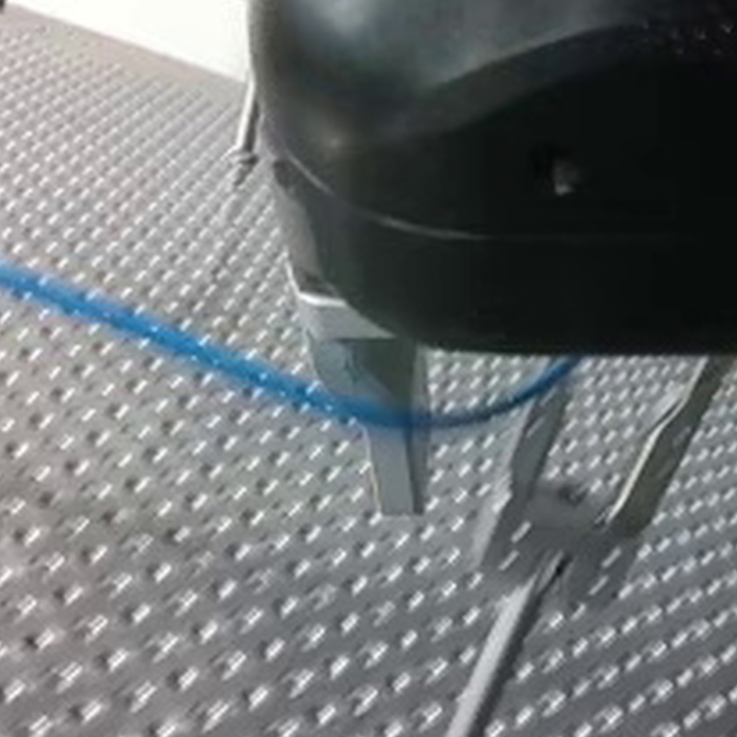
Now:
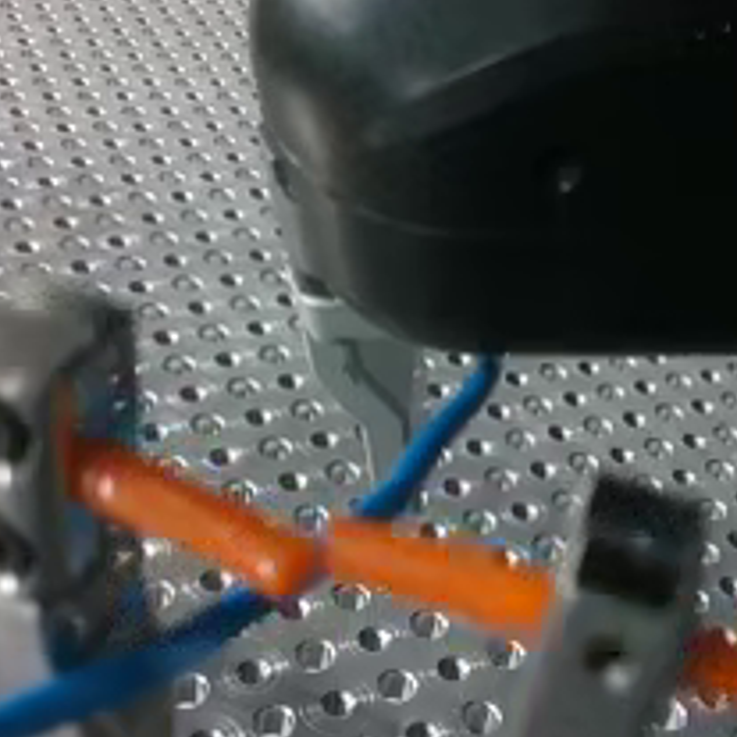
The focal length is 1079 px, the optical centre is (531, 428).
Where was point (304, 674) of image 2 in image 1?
[328, 568]
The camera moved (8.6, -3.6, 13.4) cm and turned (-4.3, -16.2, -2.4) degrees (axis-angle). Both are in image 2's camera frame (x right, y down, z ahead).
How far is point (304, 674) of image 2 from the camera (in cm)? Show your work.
Same point in image 1: (328, 568)
Lens distortion: small
Without the rotation = (328, 568) rotated by (4.3, 16.2, 2.4) degrees = (632, 482)
Parallax in x = 632 − 304 = 328 px
Pixels from centre = 632 − 531 = 101 px
Depth = (focal length × move right − pixels from centre × move ahead) / parallax = (1079 × 8.6 − 101 × 13.4) / 328 = (9279.4 − 1353.4) / 328 = 7926 / 328 = 24.2 cm
